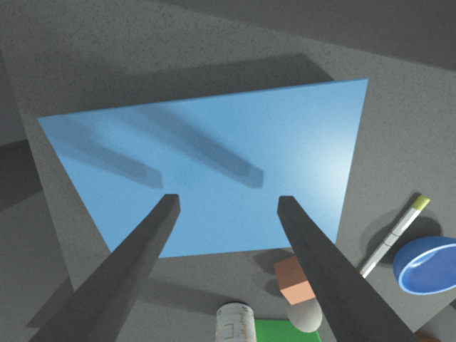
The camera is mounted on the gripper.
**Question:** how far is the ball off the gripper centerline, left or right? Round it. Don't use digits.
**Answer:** nine centimetres right

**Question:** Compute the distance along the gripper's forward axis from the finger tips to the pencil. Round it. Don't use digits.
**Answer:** five centimetres

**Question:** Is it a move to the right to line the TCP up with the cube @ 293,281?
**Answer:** yes

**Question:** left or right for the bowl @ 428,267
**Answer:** right

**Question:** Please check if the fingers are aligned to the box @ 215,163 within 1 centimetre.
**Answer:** no

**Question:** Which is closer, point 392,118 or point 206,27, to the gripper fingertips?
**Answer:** point 206,27

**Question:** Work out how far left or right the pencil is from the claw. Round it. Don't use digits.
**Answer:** eighteen centimetres right

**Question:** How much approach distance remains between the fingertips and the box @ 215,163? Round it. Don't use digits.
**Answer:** two centimetres

